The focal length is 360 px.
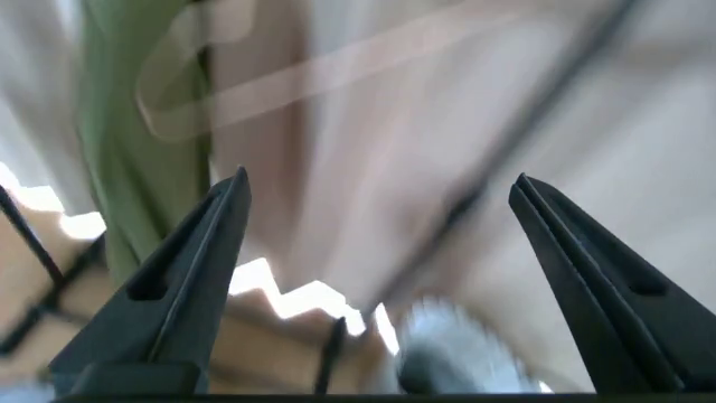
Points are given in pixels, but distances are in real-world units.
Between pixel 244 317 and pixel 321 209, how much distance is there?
0.438m

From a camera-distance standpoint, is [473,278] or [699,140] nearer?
[699,140]

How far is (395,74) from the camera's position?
534 millimetres

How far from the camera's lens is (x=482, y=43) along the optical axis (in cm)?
47.6

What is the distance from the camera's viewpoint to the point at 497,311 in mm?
777

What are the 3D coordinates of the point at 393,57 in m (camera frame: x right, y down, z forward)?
(0.054, -0.206, 0.516)

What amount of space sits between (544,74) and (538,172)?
7.61 inches

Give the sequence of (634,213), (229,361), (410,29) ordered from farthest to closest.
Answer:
1. (229,361)
2. (634,213)
3. (410,29)

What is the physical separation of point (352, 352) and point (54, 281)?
811mm

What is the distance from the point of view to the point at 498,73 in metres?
0.502

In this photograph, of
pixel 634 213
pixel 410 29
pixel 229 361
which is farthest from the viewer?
pixel 229 361

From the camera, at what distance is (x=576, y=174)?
612 mm

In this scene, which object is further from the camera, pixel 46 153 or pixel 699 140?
pixel 46 153

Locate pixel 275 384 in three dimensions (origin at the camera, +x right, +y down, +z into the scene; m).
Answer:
(-0.210, 0.482, 0.971)

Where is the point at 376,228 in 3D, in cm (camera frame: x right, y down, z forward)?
(4.9, 5.8, 83.6)

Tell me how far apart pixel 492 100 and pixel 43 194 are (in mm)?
1128

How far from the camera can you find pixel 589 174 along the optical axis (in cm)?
60.7

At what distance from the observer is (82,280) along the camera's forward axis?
3.177ft

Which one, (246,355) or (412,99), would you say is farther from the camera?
(246,355)

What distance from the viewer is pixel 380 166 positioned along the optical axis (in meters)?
0.683

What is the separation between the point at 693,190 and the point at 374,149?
21.41 inches

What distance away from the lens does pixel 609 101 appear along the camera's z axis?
0.509 m

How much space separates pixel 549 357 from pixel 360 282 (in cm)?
48.9
